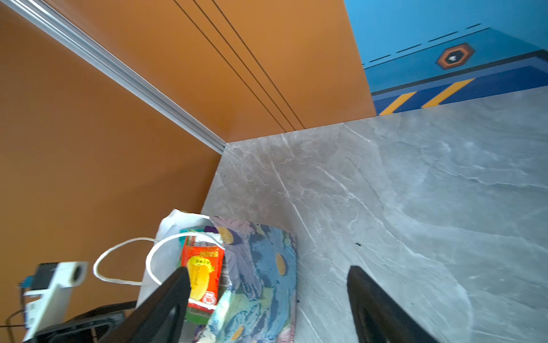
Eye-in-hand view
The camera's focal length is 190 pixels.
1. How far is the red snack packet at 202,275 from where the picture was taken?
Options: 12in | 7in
12in
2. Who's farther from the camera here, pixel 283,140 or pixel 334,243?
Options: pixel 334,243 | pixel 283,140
pixel 283,140
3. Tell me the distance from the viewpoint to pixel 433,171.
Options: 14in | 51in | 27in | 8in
14in
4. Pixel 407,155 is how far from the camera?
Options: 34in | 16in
16in
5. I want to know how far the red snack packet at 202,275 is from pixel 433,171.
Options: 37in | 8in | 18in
18in
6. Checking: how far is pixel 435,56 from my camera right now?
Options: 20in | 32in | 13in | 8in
13in
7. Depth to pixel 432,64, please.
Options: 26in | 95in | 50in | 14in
14in
